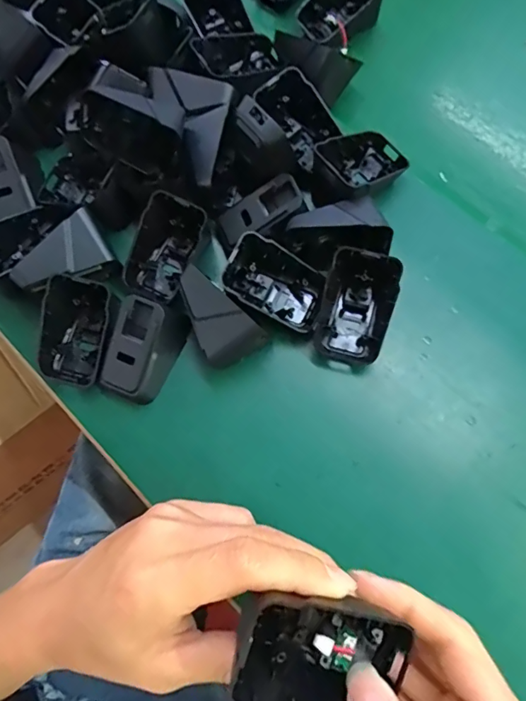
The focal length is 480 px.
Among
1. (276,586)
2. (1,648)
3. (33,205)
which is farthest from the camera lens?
(33,205)

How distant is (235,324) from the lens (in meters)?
0.292

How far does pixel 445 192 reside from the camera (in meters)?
0.359

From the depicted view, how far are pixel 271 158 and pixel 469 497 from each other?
0.248m

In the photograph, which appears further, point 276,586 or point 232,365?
point 232,365

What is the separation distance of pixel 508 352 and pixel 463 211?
4.47 inches

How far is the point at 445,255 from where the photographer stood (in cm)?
34.0

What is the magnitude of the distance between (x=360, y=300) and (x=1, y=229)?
0.255 m

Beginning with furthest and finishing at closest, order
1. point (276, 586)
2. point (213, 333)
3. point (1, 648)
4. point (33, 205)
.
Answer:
point (33, 205) > point (213, 333) > point (1, 648) > point (276, 586)

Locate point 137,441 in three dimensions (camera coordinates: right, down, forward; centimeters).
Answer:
(-8.4, 6.1, 32.0)

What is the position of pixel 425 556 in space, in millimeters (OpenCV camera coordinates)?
(99, 125, 292)

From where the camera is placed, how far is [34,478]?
0.799 m

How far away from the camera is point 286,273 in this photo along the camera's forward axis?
0.326m

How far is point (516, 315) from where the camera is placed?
325 mm

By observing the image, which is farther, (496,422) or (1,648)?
(496,422)

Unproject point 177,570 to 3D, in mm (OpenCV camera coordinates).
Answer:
(-33, 85, 184)

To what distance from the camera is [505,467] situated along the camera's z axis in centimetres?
29.6

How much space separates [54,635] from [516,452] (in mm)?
271

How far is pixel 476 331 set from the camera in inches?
12.59

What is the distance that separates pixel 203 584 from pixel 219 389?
0.156 metres

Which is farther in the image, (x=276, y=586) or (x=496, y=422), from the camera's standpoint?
(x=496, y=422)

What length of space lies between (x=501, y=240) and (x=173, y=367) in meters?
0.253

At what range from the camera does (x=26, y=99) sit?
351 mm
